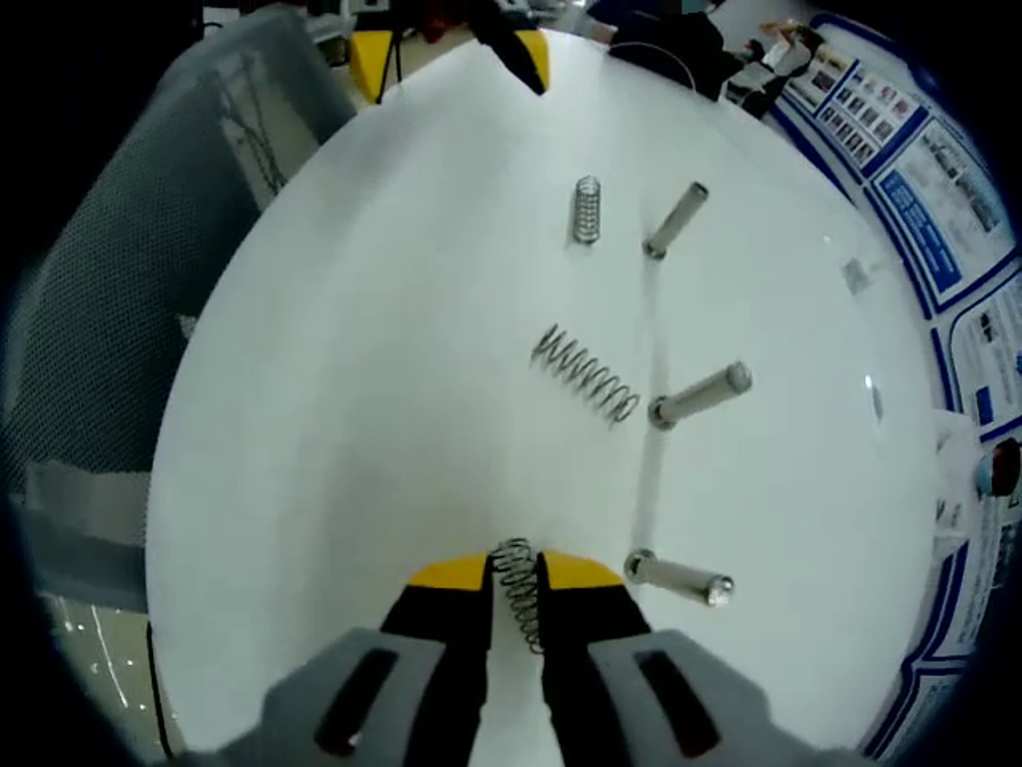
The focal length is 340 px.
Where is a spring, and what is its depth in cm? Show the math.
Location: (562, 352)
Edge pixels: (541, 338), (631, 411)
Span in pixels = √((631 − 541)² + (411 − 338)²) = 116 px
Physical span ≈ 5.6 cm
Depth = focal length × physical span / span in pixels = 340 × 5.6 / 116 = 16.4 cm
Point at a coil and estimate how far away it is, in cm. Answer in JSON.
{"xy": [586, 190], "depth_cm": 18.1}
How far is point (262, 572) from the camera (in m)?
0.105
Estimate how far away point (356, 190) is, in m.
0.168
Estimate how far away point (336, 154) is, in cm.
17.8
